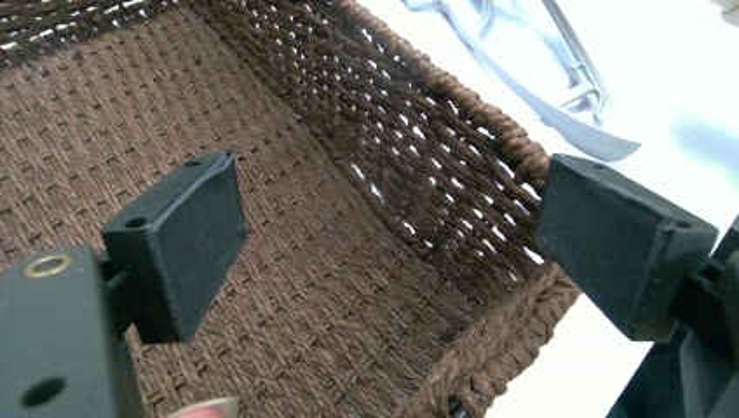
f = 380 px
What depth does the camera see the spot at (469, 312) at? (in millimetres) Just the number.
222
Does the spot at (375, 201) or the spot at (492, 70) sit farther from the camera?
spot at (492, 70)
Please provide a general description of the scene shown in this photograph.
The photograph looks down at a brown woven basket resting on a bright white surface, with the dark fingers of a gripper in the foreground. A silvery or pale object lies outside the basket near the top right, and a small part of a reddish object is visible at the bottom edge.
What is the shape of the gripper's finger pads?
Block-like, with flat faces
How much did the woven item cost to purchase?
Its purchase price cannot be determined from the photograph.
